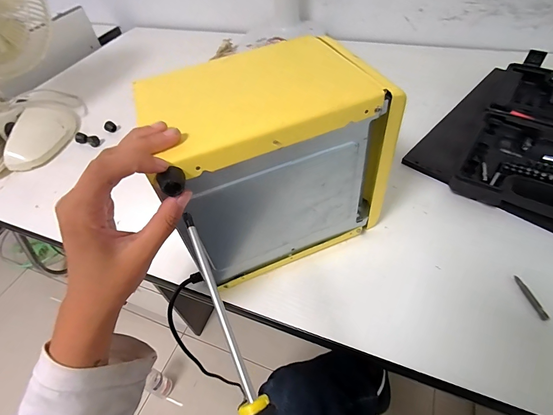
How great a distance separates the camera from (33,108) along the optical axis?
22.06 inches

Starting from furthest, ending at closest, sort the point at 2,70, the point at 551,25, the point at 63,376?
the point at 551,25 → the point at 2,70 → the point at 63,376

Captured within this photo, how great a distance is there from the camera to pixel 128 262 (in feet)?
0.697

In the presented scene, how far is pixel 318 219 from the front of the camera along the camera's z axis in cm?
33.0

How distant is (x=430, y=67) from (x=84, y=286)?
69.4cm

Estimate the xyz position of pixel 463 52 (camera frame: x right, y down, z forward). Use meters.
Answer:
(0.396, -0.327, 0.659)

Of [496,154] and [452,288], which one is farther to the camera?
[496,154]

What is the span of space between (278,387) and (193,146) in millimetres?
337

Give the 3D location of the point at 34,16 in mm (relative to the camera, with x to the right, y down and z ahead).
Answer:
(-420, -333, 542)

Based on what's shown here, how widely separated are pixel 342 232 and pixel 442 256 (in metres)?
0.118

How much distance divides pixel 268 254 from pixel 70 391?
19.8cm

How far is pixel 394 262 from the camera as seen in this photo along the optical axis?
14.55 inches

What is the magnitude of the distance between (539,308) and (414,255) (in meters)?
0.122

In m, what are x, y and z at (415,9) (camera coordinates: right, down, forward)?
(0.293, -0.417, 0.658)

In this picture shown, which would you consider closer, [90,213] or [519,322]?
[90,213]

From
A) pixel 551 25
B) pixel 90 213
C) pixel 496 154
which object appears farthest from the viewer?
pixel 551 25

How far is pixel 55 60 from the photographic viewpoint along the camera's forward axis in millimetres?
811

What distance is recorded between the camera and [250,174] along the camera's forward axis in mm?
257

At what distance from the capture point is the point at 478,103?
514mm

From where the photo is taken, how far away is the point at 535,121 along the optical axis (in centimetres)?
45.1

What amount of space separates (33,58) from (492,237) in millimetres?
791

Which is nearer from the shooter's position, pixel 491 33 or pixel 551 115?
pixel 551 115

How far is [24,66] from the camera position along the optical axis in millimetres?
562
